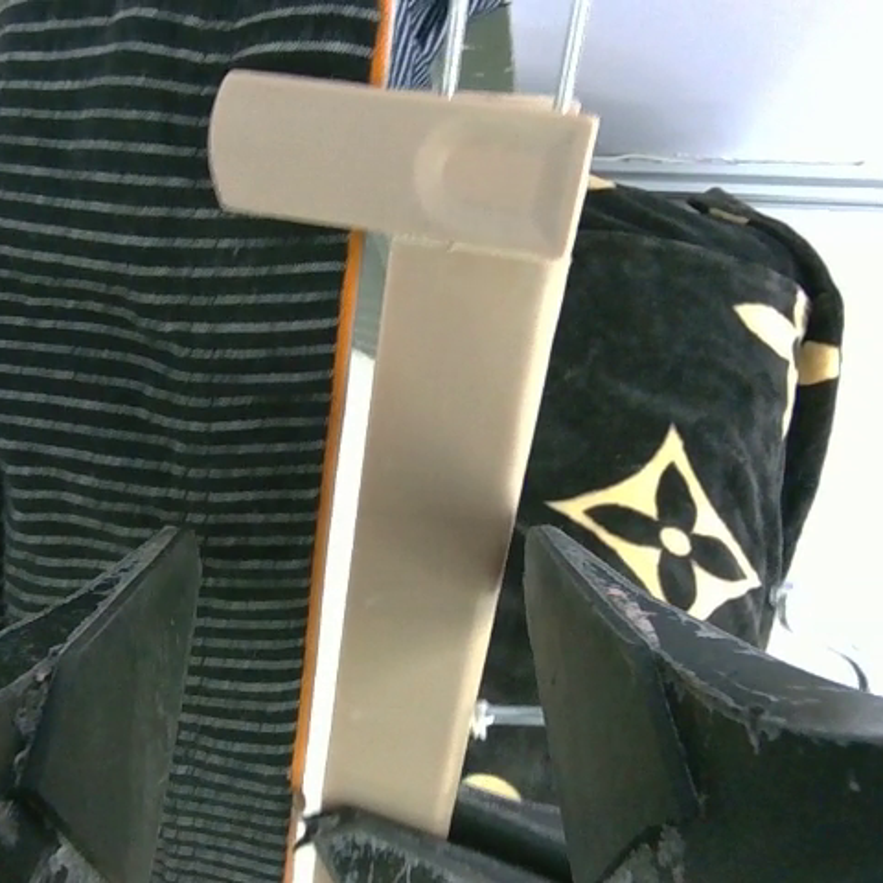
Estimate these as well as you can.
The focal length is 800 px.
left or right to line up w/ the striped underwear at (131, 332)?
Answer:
Left, judging by the image.
